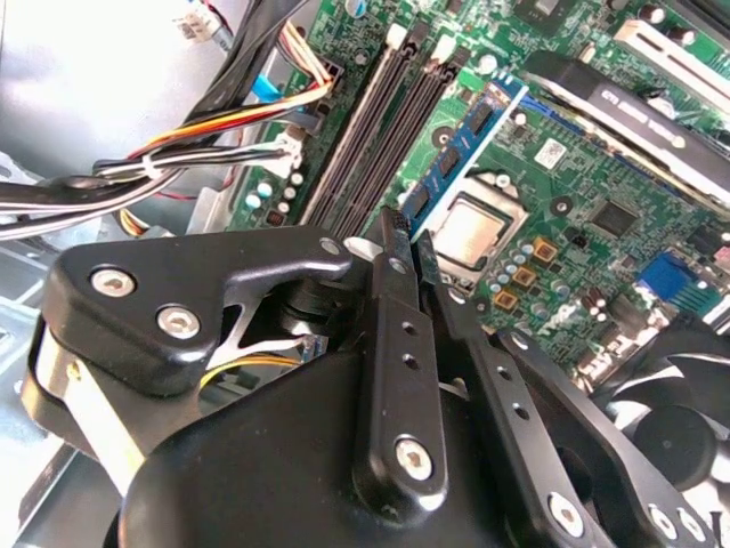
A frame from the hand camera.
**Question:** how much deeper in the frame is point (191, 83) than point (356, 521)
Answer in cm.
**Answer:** 17.6

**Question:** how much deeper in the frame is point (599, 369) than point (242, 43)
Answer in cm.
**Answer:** 13.4

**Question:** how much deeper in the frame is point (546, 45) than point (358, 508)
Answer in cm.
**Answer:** 14.3

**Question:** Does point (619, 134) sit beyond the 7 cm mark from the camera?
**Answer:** Yes.

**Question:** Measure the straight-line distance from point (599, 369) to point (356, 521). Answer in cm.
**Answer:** 27.9

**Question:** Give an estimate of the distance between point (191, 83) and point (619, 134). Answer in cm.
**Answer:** 20.3

